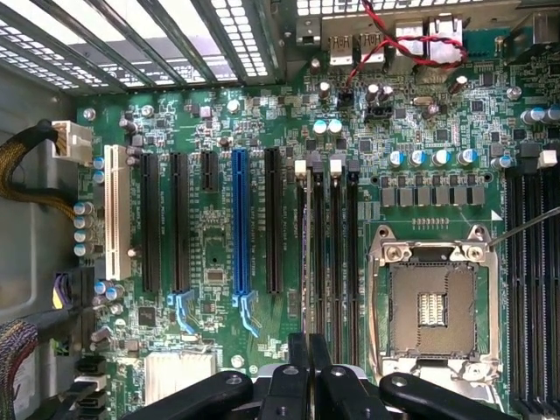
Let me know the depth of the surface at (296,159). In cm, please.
22.0 centimeters, roughly.
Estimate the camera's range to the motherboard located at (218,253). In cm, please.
It's about 22.6 centimeters away.
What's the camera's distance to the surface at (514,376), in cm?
That's 20.1 centimeters.
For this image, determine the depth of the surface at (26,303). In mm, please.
Looks like 203 millimeters.
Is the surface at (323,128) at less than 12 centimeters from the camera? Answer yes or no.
No.
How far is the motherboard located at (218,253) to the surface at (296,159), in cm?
About 7.9 centimeters apart.
